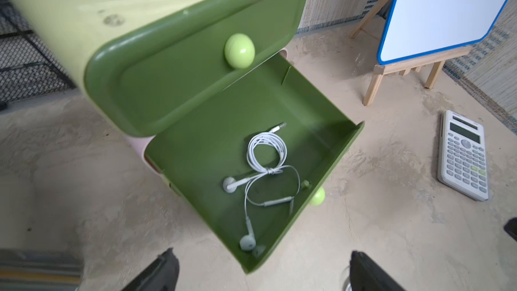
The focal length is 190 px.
displacement to the drawer located at (x=153, y=74), fingertip origin, gripper axes
Report lengths in m.
0.07 left, 0.08 up and 0.06 forward
how far do the fingers have to go forward to get to the calculator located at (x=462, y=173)
Report lengths in m.
0.22
Give the horizontal offset in the image from the fingertips to the calculator. Report lengths in m.
0.35 right
